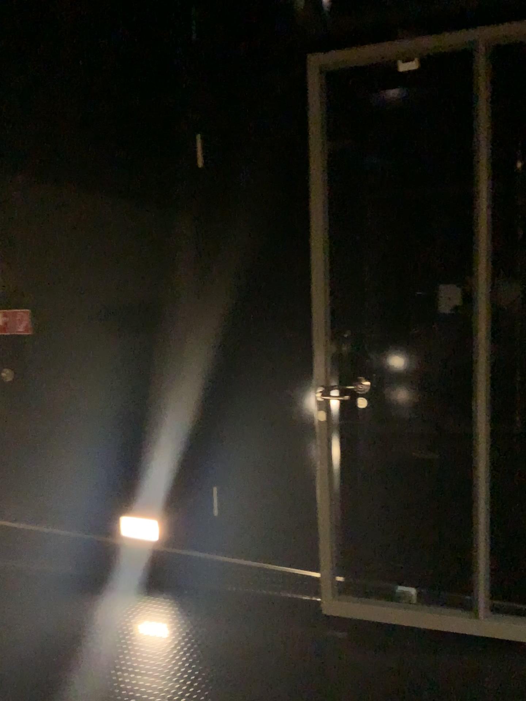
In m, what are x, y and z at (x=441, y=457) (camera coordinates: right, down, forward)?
(0.80, 0.51, 2.61)

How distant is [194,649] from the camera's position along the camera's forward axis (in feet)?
8.69

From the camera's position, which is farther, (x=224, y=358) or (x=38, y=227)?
(x=38, y=227)

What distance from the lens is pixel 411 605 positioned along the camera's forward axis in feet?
8.74

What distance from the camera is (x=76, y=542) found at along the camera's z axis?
362 centimetres

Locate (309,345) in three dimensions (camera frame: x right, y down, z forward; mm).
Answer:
(232, 11, 2844)

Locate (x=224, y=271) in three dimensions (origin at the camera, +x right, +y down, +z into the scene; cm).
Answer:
(-19, -37, 302)

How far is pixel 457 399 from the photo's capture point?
2498 millimetres

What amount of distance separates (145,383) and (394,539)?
1.55m

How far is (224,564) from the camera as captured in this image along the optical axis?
3.18 m

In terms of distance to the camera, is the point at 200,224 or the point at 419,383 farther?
the point at 200,224

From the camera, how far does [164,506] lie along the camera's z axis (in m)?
3.30

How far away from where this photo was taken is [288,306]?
2.88m

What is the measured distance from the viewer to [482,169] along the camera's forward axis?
7.66 ft

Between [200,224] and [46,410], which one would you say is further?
[46,410]

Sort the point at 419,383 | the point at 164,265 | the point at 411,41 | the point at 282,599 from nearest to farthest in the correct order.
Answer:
the point at 411,41 → the point at 419,383 → the point at 282,599 → the point at 164,265

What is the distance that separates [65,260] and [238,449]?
4.91 feet

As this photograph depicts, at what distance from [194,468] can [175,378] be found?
509 millimetres

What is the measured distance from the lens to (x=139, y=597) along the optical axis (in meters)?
3.17

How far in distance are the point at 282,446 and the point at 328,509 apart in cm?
38

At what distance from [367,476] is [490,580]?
26.7 inches

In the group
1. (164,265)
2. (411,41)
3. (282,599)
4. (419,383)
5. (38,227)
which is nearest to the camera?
(411,41)

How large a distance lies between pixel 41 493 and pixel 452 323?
2.69m
